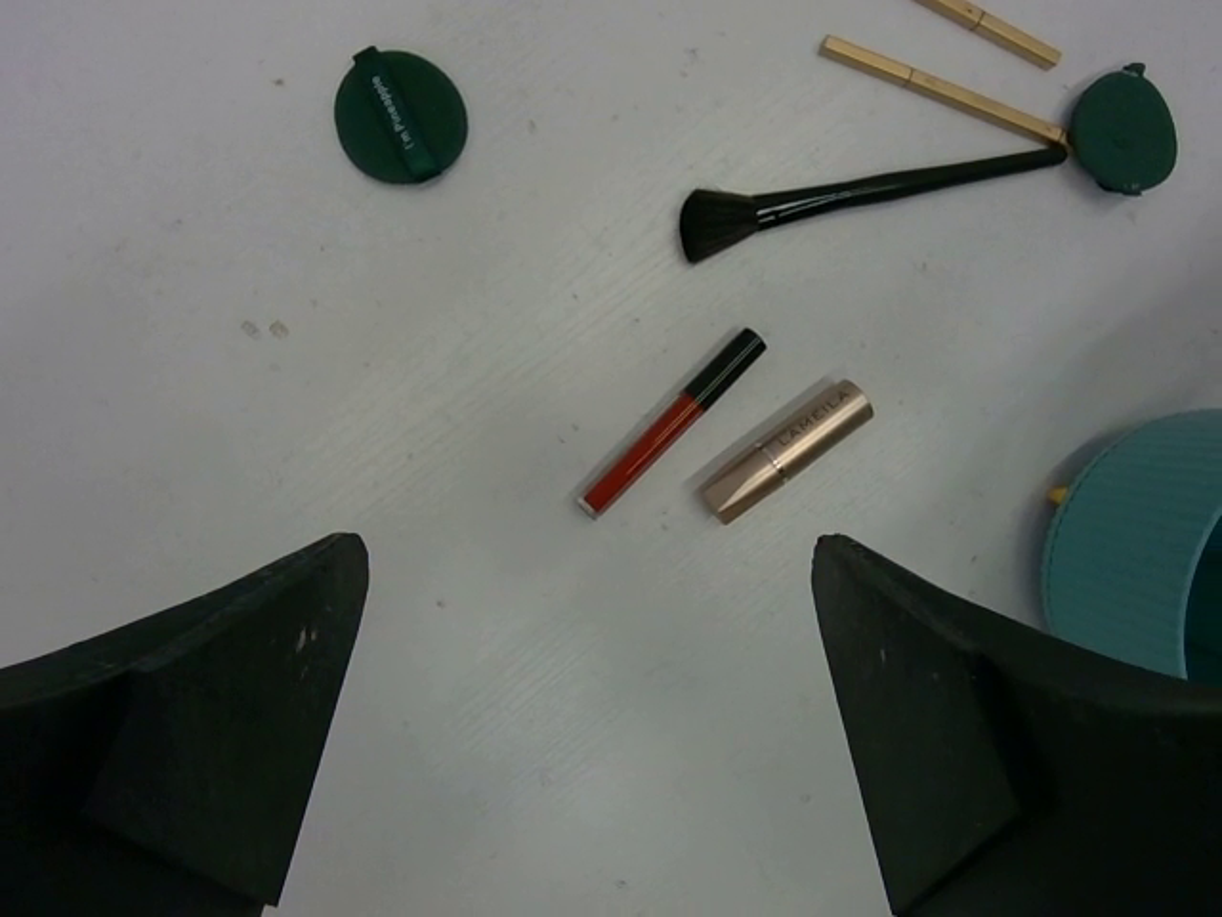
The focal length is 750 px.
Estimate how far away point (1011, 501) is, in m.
0.341
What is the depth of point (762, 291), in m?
0.322
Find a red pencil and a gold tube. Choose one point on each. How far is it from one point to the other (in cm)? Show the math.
Red pencil: at (673, 421), depth: about 31.4 cm
Gold tube: at (787, 449), depth: about 31.2 cm
Gap across the image: about 4.9 cm
Depth gap = 31.4 - 31.2 = 0.2 cm
Distance = sqrt(gap across the image^2 + depth gap^2) = sqrt(4.9^2 + 0.2^2) = 4.9 cm
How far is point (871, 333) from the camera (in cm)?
32.9
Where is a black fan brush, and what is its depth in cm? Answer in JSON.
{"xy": [860, 191], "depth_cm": 31.7}
